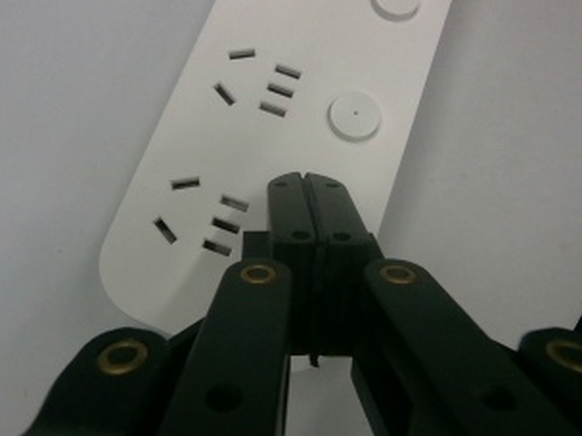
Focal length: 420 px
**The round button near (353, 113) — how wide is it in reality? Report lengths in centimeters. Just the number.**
1.4

